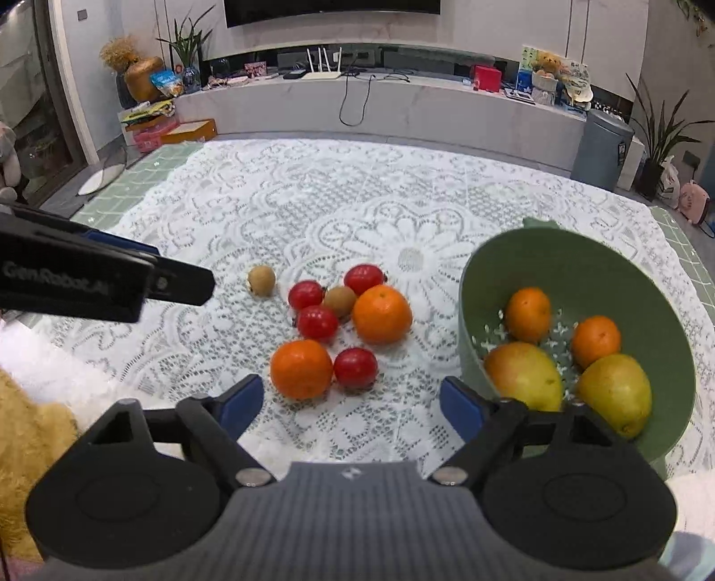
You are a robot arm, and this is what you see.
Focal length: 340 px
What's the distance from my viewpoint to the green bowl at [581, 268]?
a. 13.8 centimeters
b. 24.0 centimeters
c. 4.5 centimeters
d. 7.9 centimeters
b.
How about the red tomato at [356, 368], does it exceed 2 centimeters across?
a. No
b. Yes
b.
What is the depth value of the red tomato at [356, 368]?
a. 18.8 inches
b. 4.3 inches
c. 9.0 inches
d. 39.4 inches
c.
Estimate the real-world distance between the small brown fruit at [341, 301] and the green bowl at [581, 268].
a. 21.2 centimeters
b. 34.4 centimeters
a.
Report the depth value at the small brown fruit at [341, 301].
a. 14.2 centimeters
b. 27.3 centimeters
b.
